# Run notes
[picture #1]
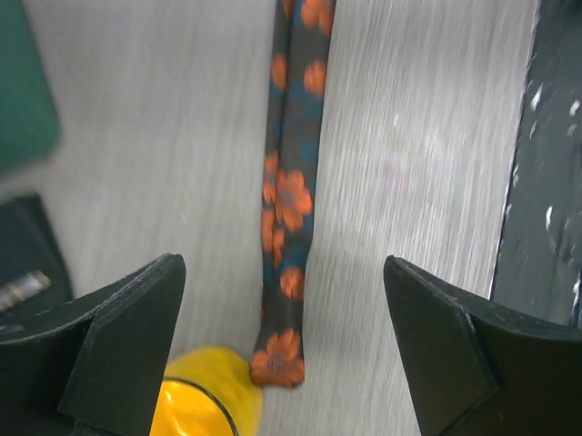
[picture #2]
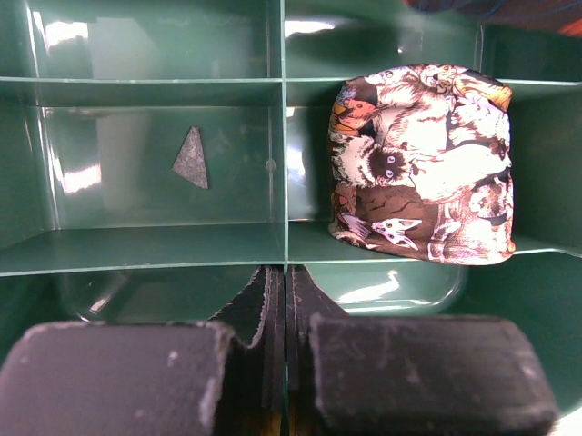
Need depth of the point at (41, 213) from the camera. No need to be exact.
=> 0.16 meters
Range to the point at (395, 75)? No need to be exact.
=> 0.11 meters
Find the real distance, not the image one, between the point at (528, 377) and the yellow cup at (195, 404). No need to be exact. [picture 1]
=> 0.19 meters
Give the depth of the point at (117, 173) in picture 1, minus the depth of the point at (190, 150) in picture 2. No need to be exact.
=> 0.13 meters
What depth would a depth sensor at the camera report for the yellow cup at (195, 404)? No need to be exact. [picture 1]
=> 0.20 meters
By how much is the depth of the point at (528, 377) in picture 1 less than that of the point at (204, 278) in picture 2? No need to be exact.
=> 0.12 meters
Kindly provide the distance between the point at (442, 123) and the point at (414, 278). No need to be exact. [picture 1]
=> 0.20 meters
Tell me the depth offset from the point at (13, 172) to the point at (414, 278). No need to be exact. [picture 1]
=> -0.19 meters
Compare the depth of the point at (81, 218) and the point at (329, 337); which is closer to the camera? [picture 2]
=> the point at (329, 337)
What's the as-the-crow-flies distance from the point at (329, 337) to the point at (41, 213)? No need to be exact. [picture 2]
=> 0.18 meters
